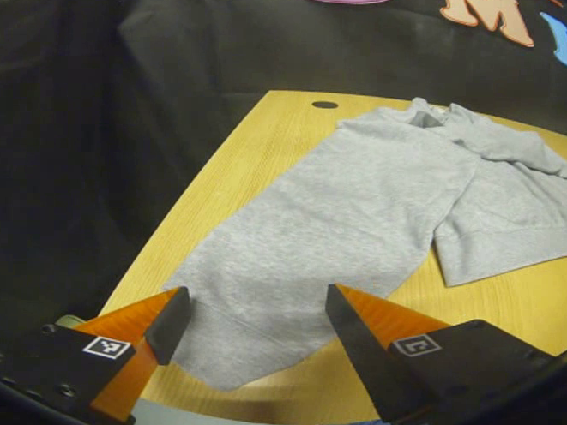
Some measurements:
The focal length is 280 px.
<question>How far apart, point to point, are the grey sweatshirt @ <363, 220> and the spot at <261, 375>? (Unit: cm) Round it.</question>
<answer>17 centimetres</answer>
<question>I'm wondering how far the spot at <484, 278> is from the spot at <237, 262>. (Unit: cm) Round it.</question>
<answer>22 centimetres</answer>
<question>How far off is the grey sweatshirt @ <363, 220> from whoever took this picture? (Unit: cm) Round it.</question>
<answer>24 centimetres</answer>
